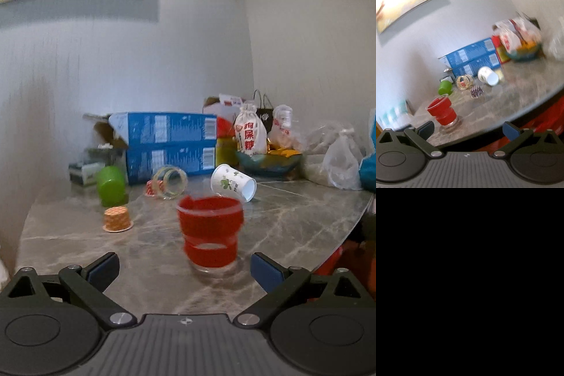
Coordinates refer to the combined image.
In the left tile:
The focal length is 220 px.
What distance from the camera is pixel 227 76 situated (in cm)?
100.9

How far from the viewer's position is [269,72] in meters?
1.019

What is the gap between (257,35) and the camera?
99.8cm

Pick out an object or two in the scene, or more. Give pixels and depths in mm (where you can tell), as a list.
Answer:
- clear tape roll (171,182)
- red cup (209,231): 192 mm
- green cup (111,185): 419 mm
- white paper cup (232,181): 421 mm
- bench (286,220): 337 mm
- small orange cup (117,219): 309 mm

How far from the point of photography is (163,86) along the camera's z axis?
0.840m

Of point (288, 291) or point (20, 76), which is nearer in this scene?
point (288, 291)

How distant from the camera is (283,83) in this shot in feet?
3.174

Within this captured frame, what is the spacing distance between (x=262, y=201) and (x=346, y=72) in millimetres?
823

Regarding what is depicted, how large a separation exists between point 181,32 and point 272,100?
0.597m

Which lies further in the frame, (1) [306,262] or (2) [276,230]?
(2) [276,230]

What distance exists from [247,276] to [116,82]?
2.618ft

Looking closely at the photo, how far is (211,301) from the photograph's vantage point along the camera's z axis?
0.172 m

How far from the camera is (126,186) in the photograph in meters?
0.586

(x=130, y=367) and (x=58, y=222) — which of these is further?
(x=58, y=222)

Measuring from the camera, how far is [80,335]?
0.044 metres

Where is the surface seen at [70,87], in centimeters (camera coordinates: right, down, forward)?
(-41.8, -37.5, 63.5)

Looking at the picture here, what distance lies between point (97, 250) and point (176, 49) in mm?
913

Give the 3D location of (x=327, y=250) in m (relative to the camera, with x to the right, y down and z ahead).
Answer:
(0.187, 0.079, 0.236)
